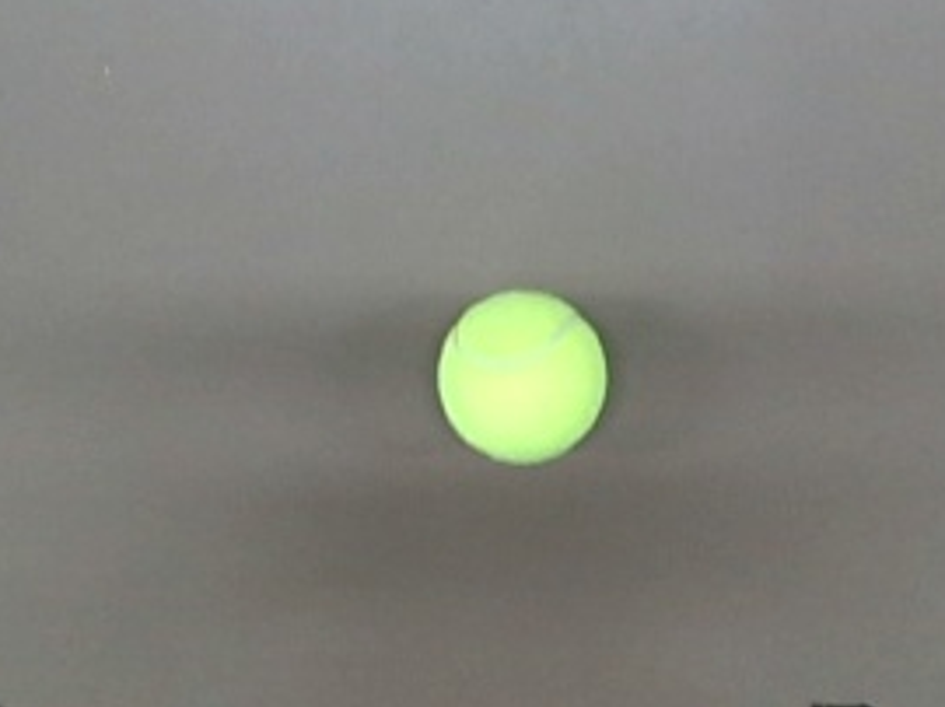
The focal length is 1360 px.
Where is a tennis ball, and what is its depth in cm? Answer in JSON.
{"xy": [523, 362], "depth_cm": 49.6}
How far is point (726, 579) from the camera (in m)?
0.56
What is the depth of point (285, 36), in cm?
53.5
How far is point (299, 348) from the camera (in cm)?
55.3
